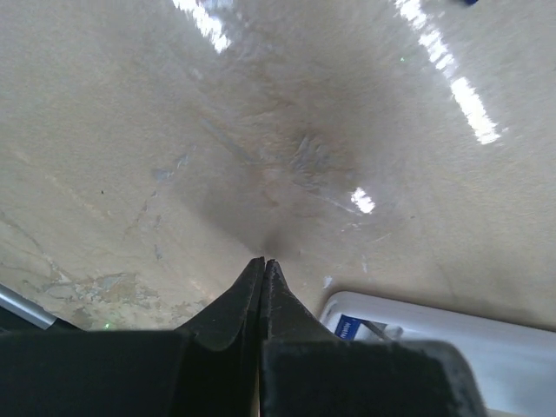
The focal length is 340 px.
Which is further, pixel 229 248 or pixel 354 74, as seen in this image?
pixel 229 248

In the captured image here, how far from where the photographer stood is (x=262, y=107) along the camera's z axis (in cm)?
11.7

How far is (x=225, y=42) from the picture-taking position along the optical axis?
0.11 m

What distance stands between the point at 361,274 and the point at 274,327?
0.291 ft

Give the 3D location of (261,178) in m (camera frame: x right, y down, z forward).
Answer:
(-0.009, -0.013, 0.133)

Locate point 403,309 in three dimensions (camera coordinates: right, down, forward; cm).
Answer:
(5.8, 4.8, 16.3)

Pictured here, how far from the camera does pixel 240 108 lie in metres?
0.12

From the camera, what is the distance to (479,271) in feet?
0.49

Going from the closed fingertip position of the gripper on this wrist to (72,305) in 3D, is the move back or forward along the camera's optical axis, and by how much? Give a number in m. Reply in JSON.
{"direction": "forward", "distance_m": 0.042}

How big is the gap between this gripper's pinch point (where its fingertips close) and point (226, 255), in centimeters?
2.2

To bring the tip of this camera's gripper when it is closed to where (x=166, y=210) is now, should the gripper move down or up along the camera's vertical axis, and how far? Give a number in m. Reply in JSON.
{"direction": "up", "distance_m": 0.025}

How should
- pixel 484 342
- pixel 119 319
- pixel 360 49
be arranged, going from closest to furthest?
pixel 360 49 < pixel 484 342 < pixel 119 319

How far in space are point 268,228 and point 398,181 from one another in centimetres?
5.7

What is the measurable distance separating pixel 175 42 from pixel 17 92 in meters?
0.06

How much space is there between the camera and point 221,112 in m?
0.12

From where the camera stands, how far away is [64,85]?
119 mm

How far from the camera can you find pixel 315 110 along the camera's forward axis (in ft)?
0.38

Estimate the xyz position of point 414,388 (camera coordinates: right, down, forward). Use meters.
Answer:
(0.012, 0.016, 0.031)

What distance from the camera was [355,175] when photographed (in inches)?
5.09

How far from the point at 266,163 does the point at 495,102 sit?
0.264 feet

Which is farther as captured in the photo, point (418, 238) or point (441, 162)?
point (418, 238)

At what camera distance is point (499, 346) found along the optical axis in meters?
0.16

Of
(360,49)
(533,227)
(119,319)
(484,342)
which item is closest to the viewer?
(360,49)

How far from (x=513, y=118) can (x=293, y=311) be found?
97mm

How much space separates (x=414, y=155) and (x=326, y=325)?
0.09m

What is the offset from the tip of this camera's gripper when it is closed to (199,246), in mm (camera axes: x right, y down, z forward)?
(-31, -8, 8)
